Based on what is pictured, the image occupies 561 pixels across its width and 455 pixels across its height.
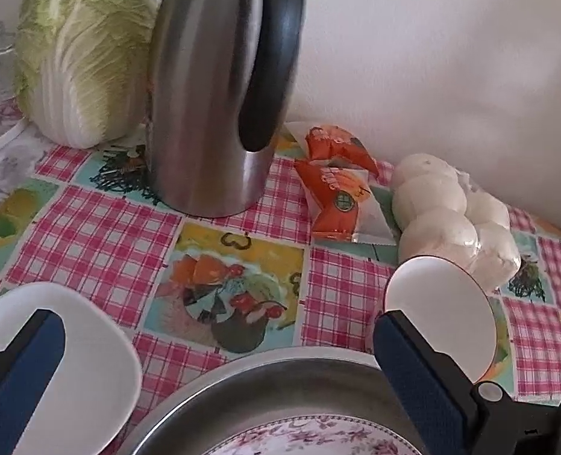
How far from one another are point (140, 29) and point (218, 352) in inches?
10.91

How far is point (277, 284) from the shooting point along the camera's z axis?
31.4cm

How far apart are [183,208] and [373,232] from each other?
0.18 metres

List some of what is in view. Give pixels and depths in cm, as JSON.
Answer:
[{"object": "steel thermos jug", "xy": [225, 65], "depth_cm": 24.3}, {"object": "white squarish dish", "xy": [92, 372], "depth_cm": 18.5}, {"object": "cabbage", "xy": [86, 41], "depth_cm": 24.3}, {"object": "steel basin", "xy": [261, 381], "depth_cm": 20.5}]

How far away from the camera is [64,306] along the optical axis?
0.636 feet

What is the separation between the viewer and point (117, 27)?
25.1 centimetres

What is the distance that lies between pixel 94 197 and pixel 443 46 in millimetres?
440

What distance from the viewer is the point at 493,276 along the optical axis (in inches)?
13.51

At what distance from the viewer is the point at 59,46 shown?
9.33 inches

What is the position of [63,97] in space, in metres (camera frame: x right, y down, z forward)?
(-0.190, -0.117, 0.273)

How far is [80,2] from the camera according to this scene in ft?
0.71

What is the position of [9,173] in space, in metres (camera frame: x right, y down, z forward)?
(-0.281, -0.055, 0.308)

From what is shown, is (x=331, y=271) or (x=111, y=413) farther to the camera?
(x=331, y=271)

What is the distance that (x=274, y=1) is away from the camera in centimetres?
17.1

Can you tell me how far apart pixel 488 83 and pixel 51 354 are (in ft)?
1.75

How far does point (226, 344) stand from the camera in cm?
26.6

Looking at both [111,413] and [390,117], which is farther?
[390,117]
